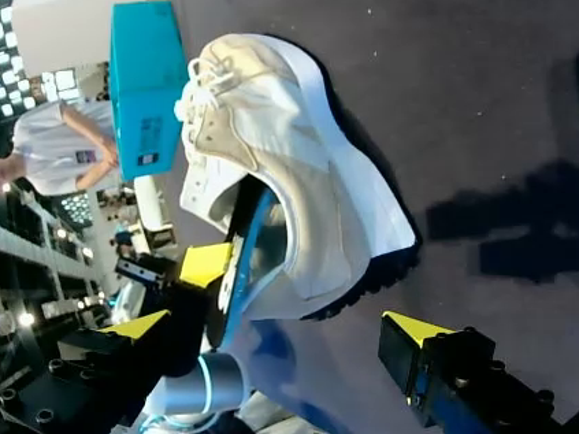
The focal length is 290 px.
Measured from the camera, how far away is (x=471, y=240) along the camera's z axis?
0.152m

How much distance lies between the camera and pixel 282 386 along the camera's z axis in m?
0.483

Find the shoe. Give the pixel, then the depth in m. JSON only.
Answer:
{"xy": [292, 164], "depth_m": 0.174}

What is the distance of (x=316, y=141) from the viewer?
0.192 m

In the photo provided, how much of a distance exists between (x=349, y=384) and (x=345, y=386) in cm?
1.2

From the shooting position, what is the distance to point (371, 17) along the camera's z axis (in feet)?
0.525

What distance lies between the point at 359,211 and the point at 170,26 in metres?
0.570

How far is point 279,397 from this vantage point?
520 mm

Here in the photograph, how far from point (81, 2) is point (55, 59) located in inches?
58.08

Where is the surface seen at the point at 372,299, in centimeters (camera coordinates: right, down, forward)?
(7.3, 7.2, 23.7)

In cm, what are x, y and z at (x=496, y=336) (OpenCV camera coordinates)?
(13.8, 7.9, 14.3)

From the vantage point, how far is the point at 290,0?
21.4cm

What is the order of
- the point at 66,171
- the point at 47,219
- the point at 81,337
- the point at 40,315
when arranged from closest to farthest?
the point at 81,337, the point at 66,171, the point at 40,315, the point at 47,219

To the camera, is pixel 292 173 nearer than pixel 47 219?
Yes

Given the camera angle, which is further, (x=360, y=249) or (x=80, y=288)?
(x=80, y=288)

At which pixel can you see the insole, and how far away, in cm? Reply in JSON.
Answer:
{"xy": [248, 249], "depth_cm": 16.9}

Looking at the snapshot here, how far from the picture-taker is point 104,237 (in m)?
6.196

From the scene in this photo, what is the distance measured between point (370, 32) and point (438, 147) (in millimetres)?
94

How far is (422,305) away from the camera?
19.4 cm
